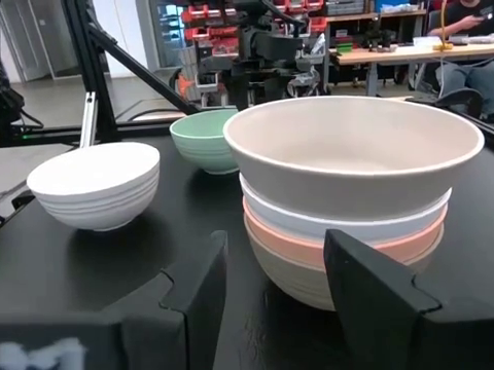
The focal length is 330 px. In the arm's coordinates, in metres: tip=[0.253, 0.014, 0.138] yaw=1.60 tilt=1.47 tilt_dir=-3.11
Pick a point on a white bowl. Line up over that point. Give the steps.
White bowl: at (350, 158)
Spot straight below the gripper: below the picture
Error right in the picture ≈ 0.086 m
Error up in the picture ≈ 0.203 m
Picture right, in the arm's axes = (cos(yaw), sin(yaw)) = (cos(1.60), sin(1.60)) = (-0.029, 1.000)
Picture up, in the arm's axes = (-sin(yaw), cos(yaw)) = (-1.000, -0.029)
Move = error right × picture right + error up × picture up = 0.086 × (-0.029, 1.000) + 0.203 × (-1.000, -0.029) = (-0.205, 0.080) m
New position = tip + move = (0.253, 0.014) + (-0.205, 0.080) = (0.048, 0.094) m
Distance to move = √((-0.205)² + 0.080²) = 0.220 m
Lined up before moving (within 0.02 m)? 0.220 ≥ 0.02, so no
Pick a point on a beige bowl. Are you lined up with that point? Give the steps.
Beige bowl: at (297, 278)
Spot straight below the gripper: below the picture
Error right in the picture ≈ 0.017 m
Error up in the picture ≈ 0.081 m
Picture right, in the arm's axes = (cos(yaw), sin(yaw)) = (cos(1.60), sin(1.60)) = (-0.029, 1.000)
Picture up, in the arm's axes = (-sin(yaw), cos(yaw)) = (-1.000, -0.029)
Move = error right × picture right + error up × picture up = 0.017 × (-0.029, 1.000) + 0.081 × (-1.000, -0.029) = (-0.081, 0.015) m
New position = tip + move = (0.253, 0.014) + (-0.081, 0.015) = (0.172, 0.029) m
Distance to move = √((-0.081)² + 0.015²) = 0.082 m
Lined up (within 0.02 m)? 0.082 ≥ 0.02, so no
